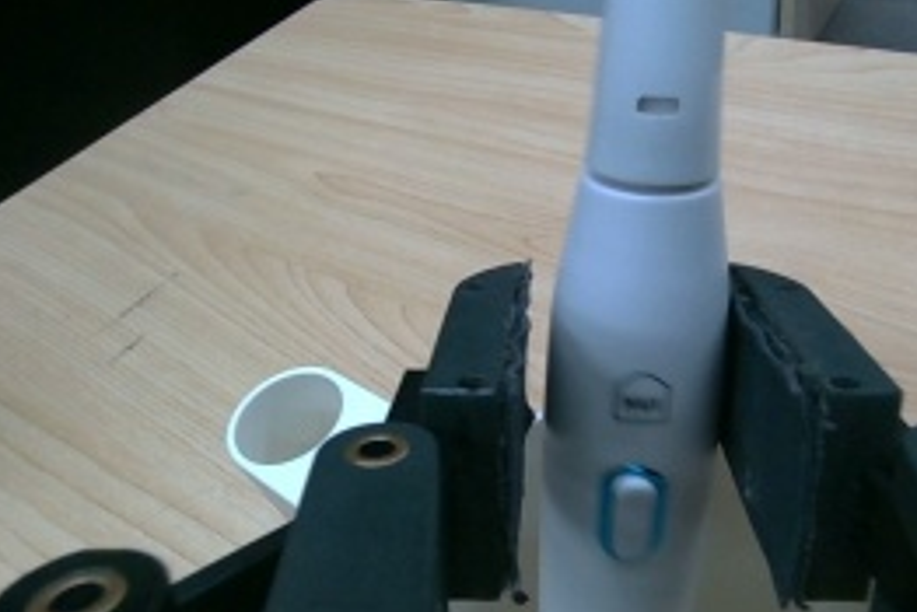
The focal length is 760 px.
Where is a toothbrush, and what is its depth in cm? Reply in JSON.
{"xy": [642, 211], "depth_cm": 8.4}
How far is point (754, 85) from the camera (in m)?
0.367
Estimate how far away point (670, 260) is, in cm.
8.5
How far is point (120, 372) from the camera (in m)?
0.290
